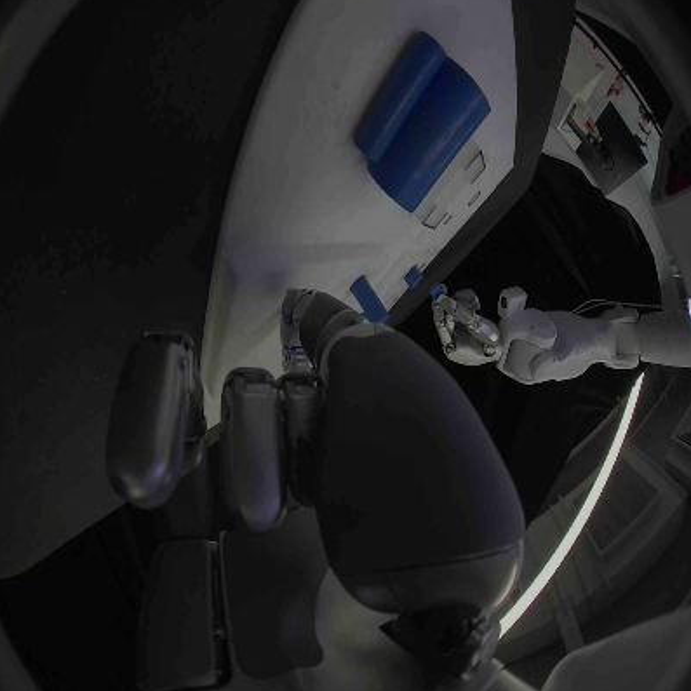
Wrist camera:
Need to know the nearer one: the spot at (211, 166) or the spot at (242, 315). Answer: spot at (211, 166)
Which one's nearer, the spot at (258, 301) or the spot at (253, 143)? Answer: spot at (253, 143)
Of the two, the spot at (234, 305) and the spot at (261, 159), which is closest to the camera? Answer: spot at (261, 159)
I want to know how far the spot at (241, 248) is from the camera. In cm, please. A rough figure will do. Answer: 10
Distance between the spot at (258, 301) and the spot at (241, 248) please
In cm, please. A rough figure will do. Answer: 3
